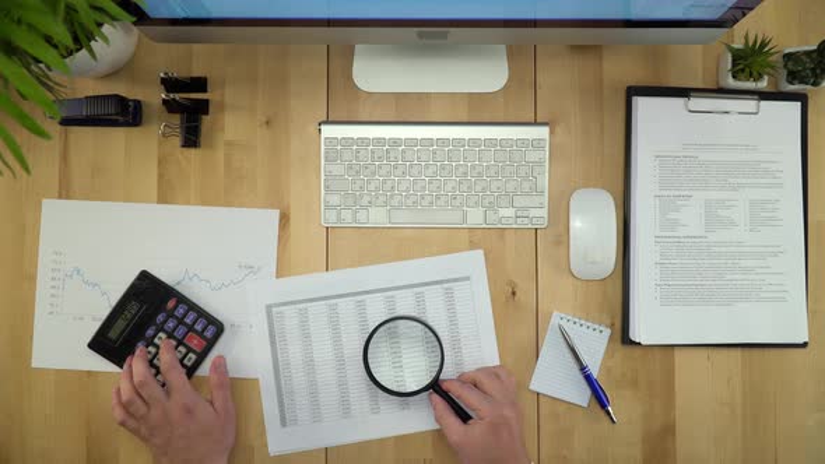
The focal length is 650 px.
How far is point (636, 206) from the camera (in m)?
0.790
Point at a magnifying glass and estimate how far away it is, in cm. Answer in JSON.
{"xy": [407, 359], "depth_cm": 78.7}
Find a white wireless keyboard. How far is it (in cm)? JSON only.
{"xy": [435, 175], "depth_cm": 78.9}
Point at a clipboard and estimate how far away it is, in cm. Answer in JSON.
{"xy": [722, 108], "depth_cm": 78.5}
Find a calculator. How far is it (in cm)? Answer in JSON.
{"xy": [155, 326], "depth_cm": 79.2}
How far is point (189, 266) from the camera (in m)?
0.801
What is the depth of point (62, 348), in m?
0.800
